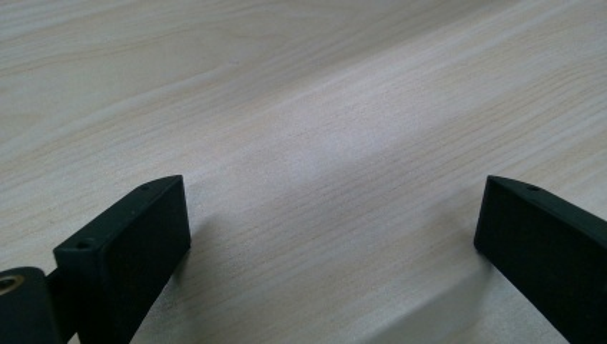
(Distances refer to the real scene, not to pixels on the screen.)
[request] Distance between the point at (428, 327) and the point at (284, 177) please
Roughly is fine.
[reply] 9 cm
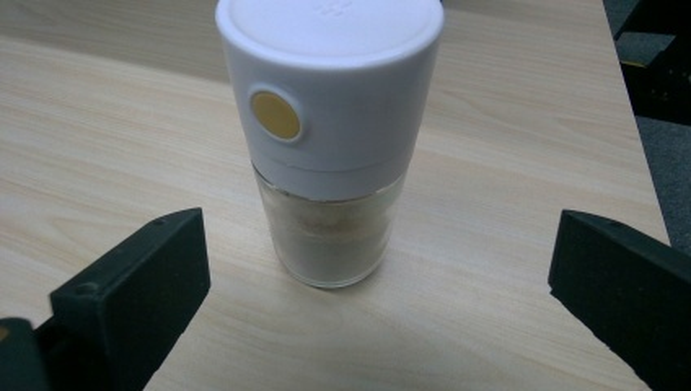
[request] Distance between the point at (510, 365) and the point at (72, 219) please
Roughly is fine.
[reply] 29 cm
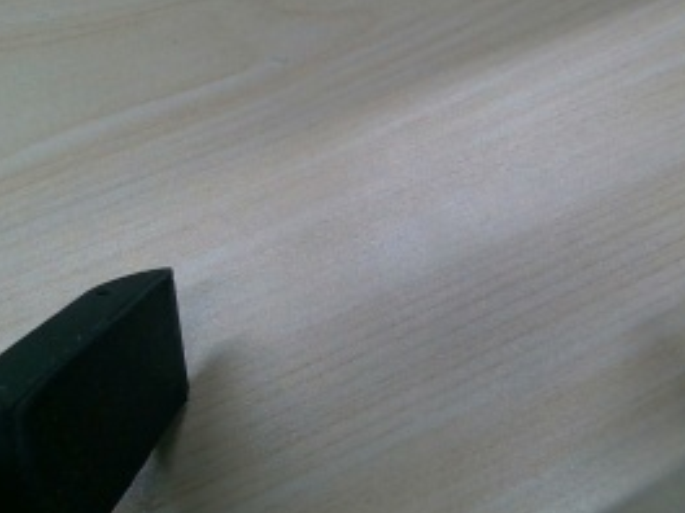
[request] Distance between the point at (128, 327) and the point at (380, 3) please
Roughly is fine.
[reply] 15 cm
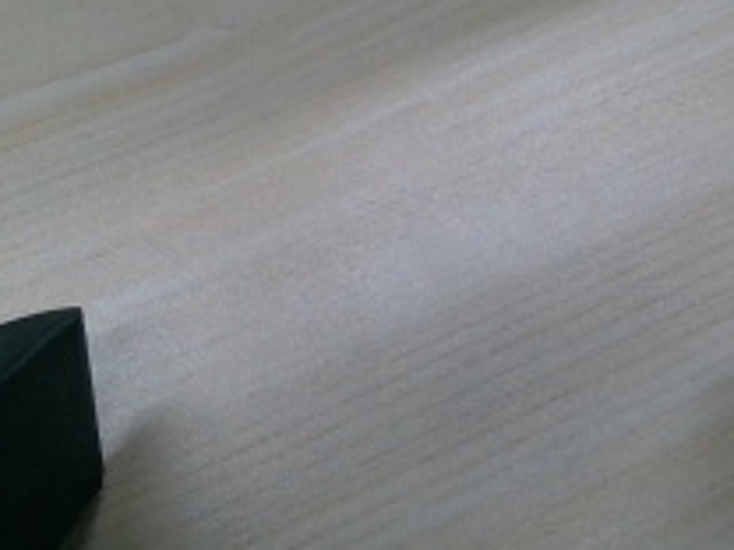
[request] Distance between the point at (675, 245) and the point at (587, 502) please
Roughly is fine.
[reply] 6 cm
